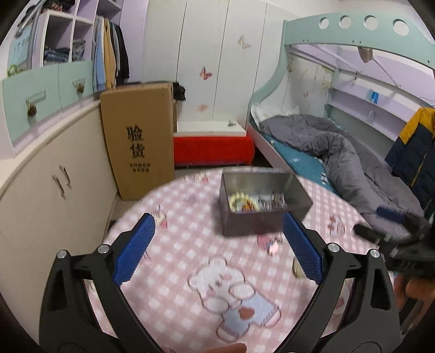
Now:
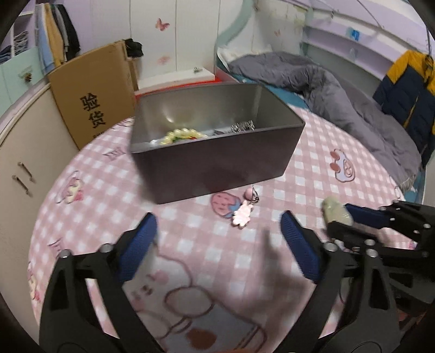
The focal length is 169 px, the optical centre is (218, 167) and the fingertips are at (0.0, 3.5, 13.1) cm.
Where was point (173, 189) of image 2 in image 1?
[236, 230]
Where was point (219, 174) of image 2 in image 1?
[262, 225]
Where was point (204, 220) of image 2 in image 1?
[252, 250]
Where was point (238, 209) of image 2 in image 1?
[272, 245]
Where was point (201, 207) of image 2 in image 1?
[251, 242]
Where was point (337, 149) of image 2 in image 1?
[335, 215]
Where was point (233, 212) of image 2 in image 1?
[268, 246]
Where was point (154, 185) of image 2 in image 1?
[227, 228]
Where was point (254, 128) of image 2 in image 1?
[284, 200]
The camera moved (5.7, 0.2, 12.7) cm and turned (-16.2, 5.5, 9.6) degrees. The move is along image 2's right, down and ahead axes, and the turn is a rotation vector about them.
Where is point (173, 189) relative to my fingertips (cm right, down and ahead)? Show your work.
Same point in image 1: (236, 230)
Lens distortion: too large to triangulate
Depth by eye ≈ 13.8 cm
Right of the camera = (x − centre x) × depth ÷ focal length = (173 − 218) × 13.8 ÷ 169 = -3.7 cm
Down from the camera = (y − centre y) × depth ÷ focal length = (189 − 167) × 13.8 ÷ 169 = 1.8 cm
Offset = (right, down, depth) − fingertips = (-3.7, 1.8, 13.8) − (0.0, 3.5, 13.1) = (-3.7, -1.7, 0.7) cm
Between the fingers? maybe
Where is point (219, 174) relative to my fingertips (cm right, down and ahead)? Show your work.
Same point in image 1: (262, 225)
Lens distortion: too large to triangulate
Depth by eye ≈ 14.1 cm
Right of the camera = (x − centre x) × depth ÷ focal length = (219 − 218) × 14.1 ÷ 169 = 0.1 cm
Down from the camera = (y − centre y) × depth ÷ focal length = (174 − 167) × 14.1 ÷ 169 = 0.6 cm
Offset = (right, down, depth) − fingertips = (0.1, 0.6, 14.1) − (0.0, 3.5, 13.1) = (0.1, -2.9, 1.0) cm
Between the fingers? no
